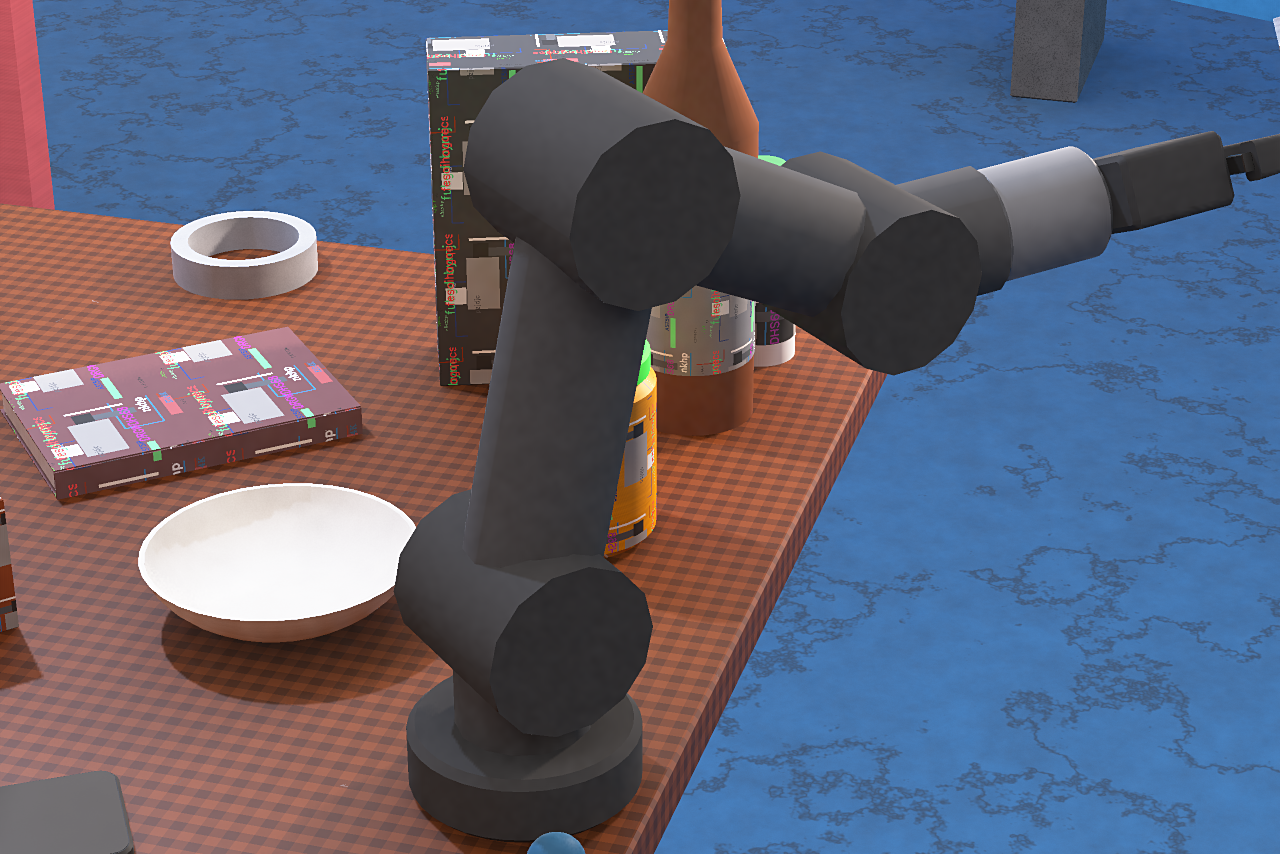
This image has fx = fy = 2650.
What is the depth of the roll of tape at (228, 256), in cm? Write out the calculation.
True size ≈ 9.7 cm
Edge pixels: (172, 260), (316, 250)
Size in pixels = sqrt((316 - 172)^2 + (260 - 250)^2) = 144 px
Depth = focal length * true size / size in pixels = 2650 * 9.7 / 144 = 178.5 cm
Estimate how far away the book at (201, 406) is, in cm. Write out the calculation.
True size ≈ 19.2 cm
Edge pixels: (21, 443), (336, 380)
Size in pixels = sqrt((336 - 21)^2 + (443 - 380)^2) = 321 px
Depth = focal length * true size / size in pixels = 2650 * 19.2 / 321 = 158.5 cm
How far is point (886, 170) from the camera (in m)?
4.462
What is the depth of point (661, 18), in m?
5.191
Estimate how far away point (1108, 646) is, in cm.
309.9
